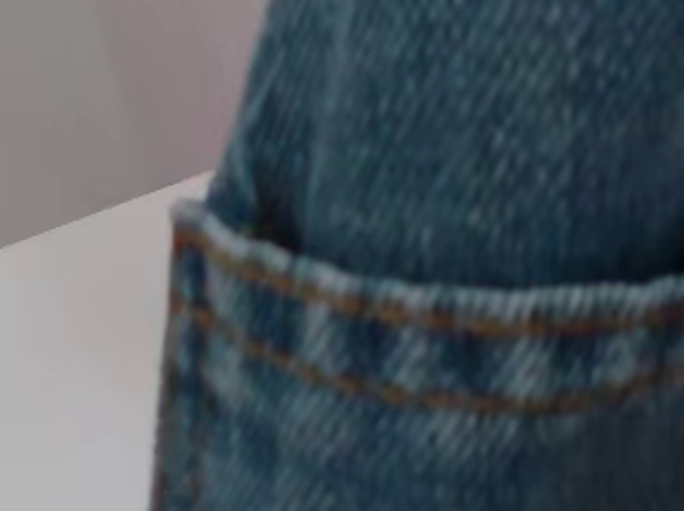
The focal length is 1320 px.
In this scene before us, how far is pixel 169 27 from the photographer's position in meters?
0.888

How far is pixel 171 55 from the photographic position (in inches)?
35.37

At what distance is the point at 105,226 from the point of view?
2.326ft

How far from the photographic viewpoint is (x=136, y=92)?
0.929 meters

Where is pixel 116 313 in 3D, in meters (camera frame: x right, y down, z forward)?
(-0.104, 0.027, 0.609)

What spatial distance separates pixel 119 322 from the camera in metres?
0.602

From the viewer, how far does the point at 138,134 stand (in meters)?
0.942

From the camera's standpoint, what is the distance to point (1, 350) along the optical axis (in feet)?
1.973

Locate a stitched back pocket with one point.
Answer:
(584,485)

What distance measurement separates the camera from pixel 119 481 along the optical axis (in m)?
0.484

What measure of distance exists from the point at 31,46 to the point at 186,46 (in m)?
0.103

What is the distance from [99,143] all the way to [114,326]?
0.355 meters

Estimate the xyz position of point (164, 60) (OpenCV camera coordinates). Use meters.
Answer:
(-0.121, -0.134, 0.903)

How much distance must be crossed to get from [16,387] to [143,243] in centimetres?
13.2
